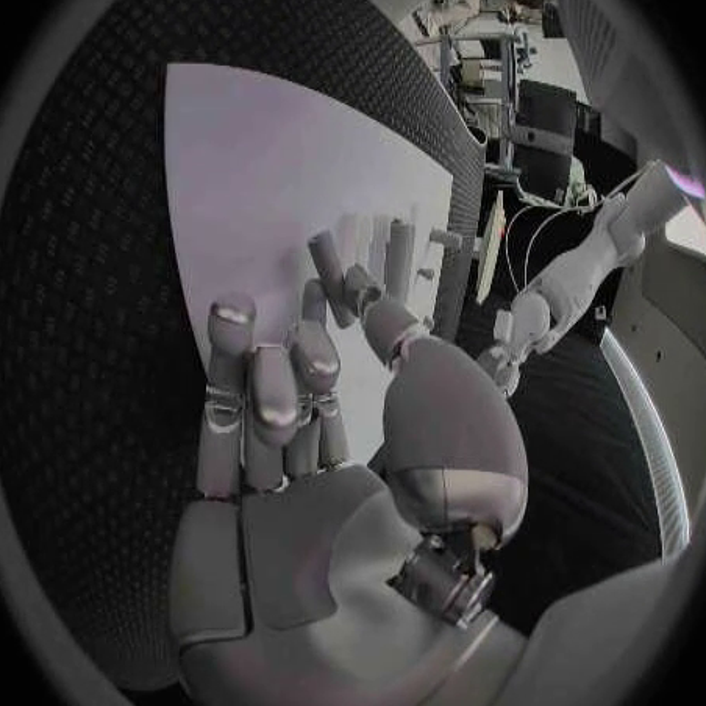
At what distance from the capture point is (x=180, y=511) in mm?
102

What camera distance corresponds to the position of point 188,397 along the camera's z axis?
0.097 m

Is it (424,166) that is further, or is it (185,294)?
(424,166)

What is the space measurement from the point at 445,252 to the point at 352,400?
289 millimetres

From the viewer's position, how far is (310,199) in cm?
11.5

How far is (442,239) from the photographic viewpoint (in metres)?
0.244

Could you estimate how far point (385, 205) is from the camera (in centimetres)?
17.1

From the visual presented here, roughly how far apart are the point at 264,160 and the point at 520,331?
0.462 meters

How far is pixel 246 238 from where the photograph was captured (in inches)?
3.71

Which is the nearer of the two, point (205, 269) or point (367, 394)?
point (205, 269)

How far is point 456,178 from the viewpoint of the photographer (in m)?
0.308

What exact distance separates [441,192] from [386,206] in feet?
0.527

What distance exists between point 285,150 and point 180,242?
67mm

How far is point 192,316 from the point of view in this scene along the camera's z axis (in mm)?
85

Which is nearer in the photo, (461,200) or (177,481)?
(177,481)

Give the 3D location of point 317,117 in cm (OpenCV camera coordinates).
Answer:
(-2.1, -11.5, 9.6)

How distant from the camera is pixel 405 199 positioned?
0.193 metres

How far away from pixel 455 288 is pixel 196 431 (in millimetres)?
569

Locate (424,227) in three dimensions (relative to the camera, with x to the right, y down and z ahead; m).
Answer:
(0.092, -0.130, 0.244)

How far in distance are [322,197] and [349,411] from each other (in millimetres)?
179

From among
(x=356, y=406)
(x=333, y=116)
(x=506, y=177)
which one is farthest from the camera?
(x=506, y=177)

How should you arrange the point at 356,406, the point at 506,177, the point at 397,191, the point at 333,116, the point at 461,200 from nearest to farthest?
the point at 333,116 < the point at 397,191 < the point at 356,406 < the point at 461,200 < the point at 506,177

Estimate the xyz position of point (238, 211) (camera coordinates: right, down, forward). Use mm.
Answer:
(-57, -56, 86)
